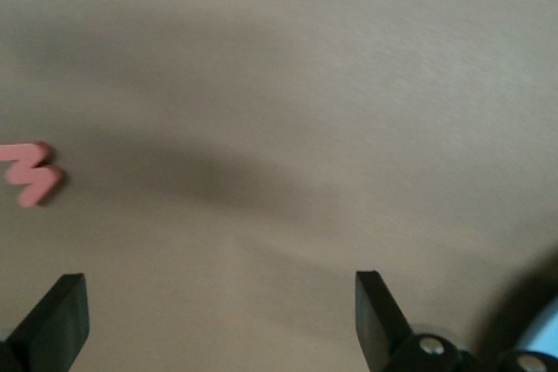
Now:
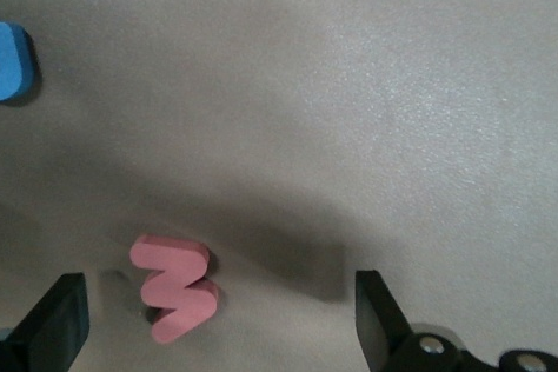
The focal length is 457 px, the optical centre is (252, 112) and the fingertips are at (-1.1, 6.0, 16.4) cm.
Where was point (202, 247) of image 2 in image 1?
[41, 143]
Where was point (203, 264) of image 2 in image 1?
[41, 153]
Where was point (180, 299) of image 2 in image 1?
[32, 176]
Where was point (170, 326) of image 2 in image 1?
[30, 195]
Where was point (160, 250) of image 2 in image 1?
[12, 147]
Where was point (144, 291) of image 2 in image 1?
[7, 174]
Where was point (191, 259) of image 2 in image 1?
[32, 151]
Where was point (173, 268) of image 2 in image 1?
[22, 158]
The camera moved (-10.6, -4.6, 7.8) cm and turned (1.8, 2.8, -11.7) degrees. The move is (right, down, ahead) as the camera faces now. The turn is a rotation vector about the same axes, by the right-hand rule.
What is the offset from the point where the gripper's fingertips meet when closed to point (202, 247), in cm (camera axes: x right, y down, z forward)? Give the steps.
Same point in image 1: (41, 143)
Lens distortion: small
With the camera's turn undone = (41, 143) rotated by (-1.8, -2.8, 11.7) degrees = (10, 111)
Parallax in x = 10 − 202 = -192 px
Pixels from centre = 10 − 252 = -242 px
Depth = (focal length × move right − pixels from centre × move ahead) / parallax = (457 × (-10.6) − (-242) × 7.8) / (-192) = (-4844.2 − (-1887.6)) / (-192) = -2956.6 / (-192) = 15.4 cm
Right of the camera = (x − centre x) × depth / focal length = (202 − 252) × 15.4 / 457 = -1.7 cm
Down from the camera = (y − centre y) × depth / focal length = (247 − 112) × 15.4 / 457 = 4.5 cm
Offset = (right, down, depth) − fingertips = (-1.7, 4.5, 15.4) − (-1.1, 6.0, 16.4) = (-0.6, -1.5, -1.0) cm
If I closed now, would that point be between the fingertips? maybe
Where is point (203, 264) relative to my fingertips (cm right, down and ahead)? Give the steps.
Same point in image 1: (41, 153)
Lens distortion: small
With the camera's turn undone = (41, 153) rotated by (-1.8, -2.8, 11.7) degrees = (7, 121)
Parallax in x = 7 − 203 = -196 px
Pixels from centre = 7 − 252 = -245 px
Depth = (focal length × move right − pixels from centre × move ahead) / parallax = (457 × (-10.6) − (-245) × 7.8) / (-196) = (-4844.2 − (-1911)) / (-196) = -2933.2 / (-196) = 15.0 cm
Right of the camera = (x − centre x) × depth / focal length = (203 − 252) × 15.0 / 457 = -1.6 cm
Down from the camera = (y − centre y) × depth / focal length = (264 − 112) × 15.0 / 457 = 5.0 cm
Offset = (right, down, depth) − fingertips = (-1.6, 5.0, 15.0) − (-1.1, 6.0, 16.4) = (-0.5, -1.0, -1.4) cm
If I closed now, would that point be between the fingertips? maybe
